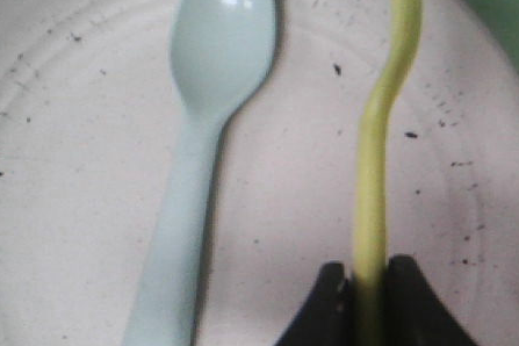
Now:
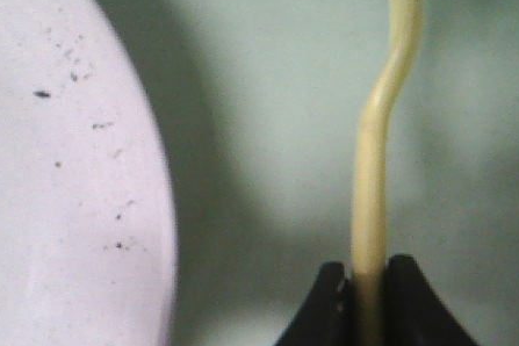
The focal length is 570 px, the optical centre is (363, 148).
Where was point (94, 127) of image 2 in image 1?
[453, 164]
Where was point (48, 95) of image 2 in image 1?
[415, 136]
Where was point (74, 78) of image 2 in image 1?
[442, 124]
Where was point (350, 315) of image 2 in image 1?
on the gripper
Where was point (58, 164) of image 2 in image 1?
[418, 191]
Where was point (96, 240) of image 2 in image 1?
[445, 256]
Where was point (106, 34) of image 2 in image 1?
[513, 95]
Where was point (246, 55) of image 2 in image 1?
out of view
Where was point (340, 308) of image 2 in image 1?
on the gripper
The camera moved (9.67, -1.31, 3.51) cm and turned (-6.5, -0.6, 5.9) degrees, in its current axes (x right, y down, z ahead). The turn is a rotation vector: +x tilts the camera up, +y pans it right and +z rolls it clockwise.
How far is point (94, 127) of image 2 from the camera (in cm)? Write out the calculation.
Same point in image 1: (453, 164)
Lens distortion: small
With the camera's turn undone = (453, 164) rotated by (6.5, 0.6, -5.9) degrees = (457, 90)
Parallax in x = 457 − 94 = 363 px
Pixels from centre = 457 − 363 = 94 px
Depth = (focal length × move right − pixels from centre × move ahead) / parallax = (570 × 9.67 − 94 × 3.51) / 363 = (5511.9 − 329.94) / 363 = 5181.96 / 363 = 14.3 cm
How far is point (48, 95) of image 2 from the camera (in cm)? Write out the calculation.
Same point in image 1: (415, 136)
Lens distortion: small
With the camera's turn undone = (415, 136) rotated by (6.5, 0.6, -5.9) degrees = (417, 65)
Parallax in x = 417 − 48 = 369 px
Pixels from centre = 417 − 363 = 54 px
Depth = (focal length × move right − pixels from centre × move ahead) / parallax = (570 × 9.67 − 54 × 3.51) / 369 = (5511.9 − 189.54) / 369 = 5322.36 / 369 = 14.4 cm
